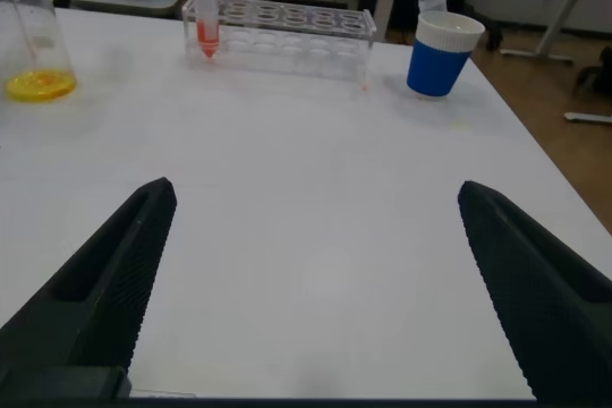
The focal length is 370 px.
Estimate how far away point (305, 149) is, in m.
0.385
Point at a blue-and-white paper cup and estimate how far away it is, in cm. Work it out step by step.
Position in the image: (449, 32)
Endpoints: (413, 49), (466, 59)
Size in the image = √((466 − 413)² + (59 − 49)²) = 54 px
True size ≈ 6.3 cm
Distance from the camera = focal length × true size / size in the image = 370 × 6.3 / 54 = 43.2 cm
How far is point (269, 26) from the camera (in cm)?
46.2
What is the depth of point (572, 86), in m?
2.392
